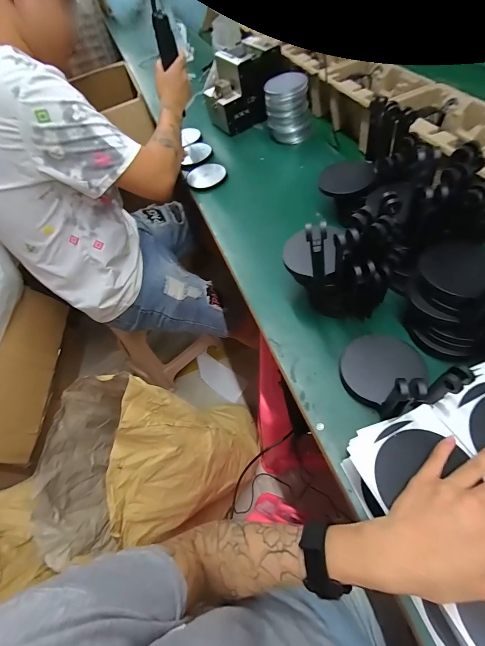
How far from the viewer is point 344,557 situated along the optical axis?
264 millimetres

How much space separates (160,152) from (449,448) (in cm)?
68.9

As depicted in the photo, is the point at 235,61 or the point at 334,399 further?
the point at 235,61

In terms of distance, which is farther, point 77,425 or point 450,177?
point 77,425

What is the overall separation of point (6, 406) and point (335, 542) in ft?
3.532

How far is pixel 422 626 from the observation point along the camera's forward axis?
287mm

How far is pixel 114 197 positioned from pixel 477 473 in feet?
2.549

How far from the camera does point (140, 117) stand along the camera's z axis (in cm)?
94.5

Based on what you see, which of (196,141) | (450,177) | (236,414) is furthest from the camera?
(236,414)

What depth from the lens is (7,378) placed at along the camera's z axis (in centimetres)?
97.4

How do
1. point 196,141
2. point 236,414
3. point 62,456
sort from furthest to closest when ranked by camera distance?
point 236,414, point 196,141, point 62,456

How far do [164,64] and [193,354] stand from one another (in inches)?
34.47

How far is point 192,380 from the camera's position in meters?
1.269

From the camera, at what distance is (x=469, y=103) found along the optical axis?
553mm

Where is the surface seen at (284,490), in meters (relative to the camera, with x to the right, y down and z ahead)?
(0.135, 0.541, 0.986)

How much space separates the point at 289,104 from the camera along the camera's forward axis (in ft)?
2.310

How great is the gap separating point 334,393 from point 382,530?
17.4 centimetres

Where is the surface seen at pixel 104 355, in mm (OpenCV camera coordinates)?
(-651, 151, 1442)

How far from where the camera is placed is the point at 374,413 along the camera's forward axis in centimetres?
39.6

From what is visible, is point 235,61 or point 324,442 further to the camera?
point 235,61

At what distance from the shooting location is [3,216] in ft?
1.973

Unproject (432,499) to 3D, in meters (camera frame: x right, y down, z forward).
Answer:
(0.165, 0.153, 0.265)

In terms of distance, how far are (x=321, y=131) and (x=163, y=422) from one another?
0.822 m
